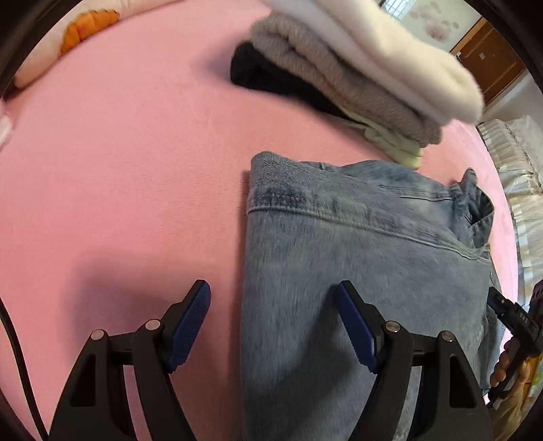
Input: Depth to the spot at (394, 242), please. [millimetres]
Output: 134 millimetres
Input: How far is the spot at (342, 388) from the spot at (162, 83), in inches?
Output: 11.5 inches
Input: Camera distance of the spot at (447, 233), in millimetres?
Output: 154 millimetres
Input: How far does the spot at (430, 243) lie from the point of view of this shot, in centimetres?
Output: 14.4 centimetres
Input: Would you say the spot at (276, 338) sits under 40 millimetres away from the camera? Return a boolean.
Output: false
